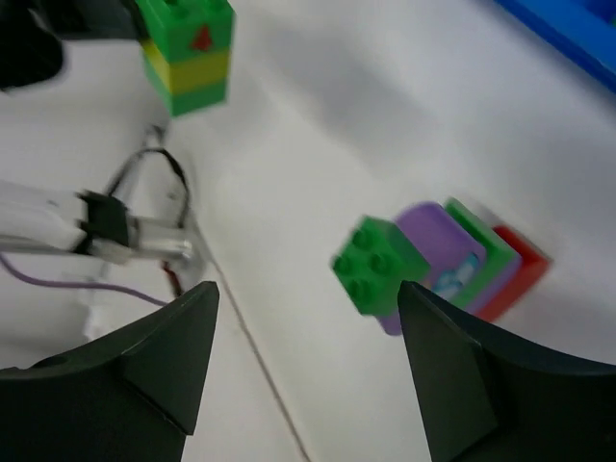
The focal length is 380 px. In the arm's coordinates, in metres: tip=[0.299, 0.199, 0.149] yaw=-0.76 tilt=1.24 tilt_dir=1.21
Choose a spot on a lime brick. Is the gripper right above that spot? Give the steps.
Lime brick: at (178, 24)
Where the gripper would land: (353, 292)
Offset right in the picture ≈ -0.018 m
Offset up in the picture ≈ 0.104 m
Picture right, in the arm's axes = (cos(yaw), sin(yaw)) = (cos(-0.76), sin(-0.76)) = (0.725, -0.689)
Picture up, in the arm's axes = (-sin(yaw), cos(yaw)) = (0.689, 0.725)
Move = offset right × picture right + offset up × picture up = -0.018 × (0.725, -0.689) + 0.104 × (0.689, 0.725) = (0.059, 0.088) m
New position = tip + move = (0.299, 0.199) + (0.059, 0.088) = (0.358, 0.287) m
Length of the move = √(0.059² + 0.088²) = 0.106 m
Lined up (within 0.02 m)? 0.106 ≥ 0.02, so no
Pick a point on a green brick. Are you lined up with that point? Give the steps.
Green brick: at (377, 259)
Where the gripper would land: (353, 292)
Offset right in the picture ≈ 0.014 m
Offset up in the picture ≈ 0.014 m
Picture right, in the arm's axes = (cos(yaw), sin(yaw)) = (cos(-0.76), sin(-0.76)) = (0.725, -0.689)
Picture up, in the arm's axes = (-sin(yaw), cos(yaw)) = (0.689, 0.725)
Move = offset right × picture right + offset up × picture up = 0.014 × (0.725, -0.689) + 0.014 × (0.689, 0.725) = (0.020, 0.001) m
New position = tip + move = (0.299, 0.199) + (0.020, 0.001) = (0.319, 0.200) m
Length of the move = √(0.020² + 0.001²) = 0.02002 m
Lined up (within 0.02 m)? 0.02002 ≥ 0.02, so no
